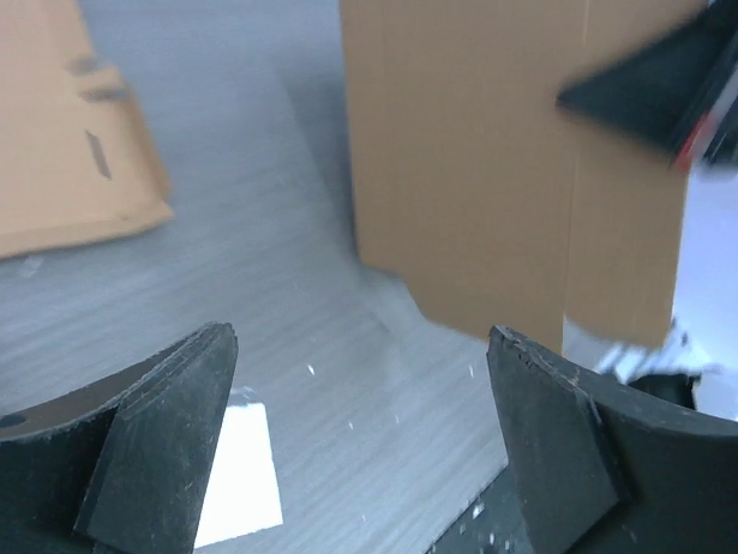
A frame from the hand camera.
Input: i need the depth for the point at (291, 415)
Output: 40.8 centimeters
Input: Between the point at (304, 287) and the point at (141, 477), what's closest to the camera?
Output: the point at (141, 477)
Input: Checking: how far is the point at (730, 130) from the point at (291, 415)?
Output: 35.5 centimeters
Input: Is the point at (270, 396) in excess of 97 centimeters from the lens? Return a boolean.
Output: false
